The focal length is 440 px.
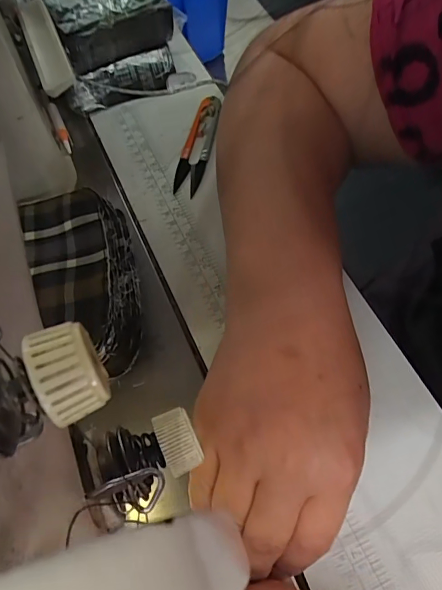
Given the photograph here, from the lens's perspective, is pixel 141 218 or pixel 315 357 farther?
pixel 141 218

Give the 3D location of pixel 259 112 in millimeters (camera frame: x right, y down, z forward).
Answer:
(26, -121, 293)

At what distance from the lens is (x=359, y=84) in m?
0.32

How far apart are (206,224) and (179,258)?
0.115 ft

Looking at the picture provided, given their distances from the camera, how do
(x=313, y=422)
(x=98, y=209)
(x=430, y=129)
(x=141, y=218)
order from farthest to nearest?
1. (x=141, y=218)
2. (x=98, y=209)
3. (x=430, y=129)
4. (x=313, y=422)

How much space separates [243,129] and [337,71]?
8.3 cm

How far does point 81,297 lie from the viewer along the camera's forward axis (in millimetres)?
269

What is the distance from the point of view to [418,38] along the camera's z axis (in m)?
0.24

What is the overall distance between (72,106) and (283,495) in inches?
13.61

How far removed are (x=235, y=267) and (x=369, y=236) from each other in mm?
266

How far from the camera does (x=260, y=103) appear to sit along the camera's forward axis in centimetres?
29.1

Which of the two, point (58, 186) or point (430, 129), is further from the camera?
point (58, 186)

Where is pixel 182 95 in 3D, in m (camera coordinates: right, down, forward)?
(-0.035, -0.182, 0.402)

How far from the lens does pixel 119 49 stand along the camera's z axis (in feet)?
1.23

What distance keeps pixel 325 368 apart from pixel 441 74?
0.17 metres

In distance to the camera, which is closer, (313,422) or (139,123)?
(313,422)

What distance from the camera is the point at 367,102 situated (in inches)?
12.95

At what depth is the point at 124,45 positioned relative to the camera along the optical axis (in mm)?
377

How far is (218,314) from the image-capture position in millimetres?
303

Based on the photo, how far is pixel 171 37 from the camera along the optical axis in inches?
15.55

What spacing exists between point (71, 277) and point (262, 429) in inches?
6.28

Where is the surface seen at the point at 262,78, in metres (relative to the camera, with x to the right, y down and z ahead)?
(0.028, -0.145, 0.296)

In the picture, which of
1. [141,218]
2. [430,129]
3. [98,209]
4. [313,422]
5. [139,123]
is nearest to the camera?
[313,422]
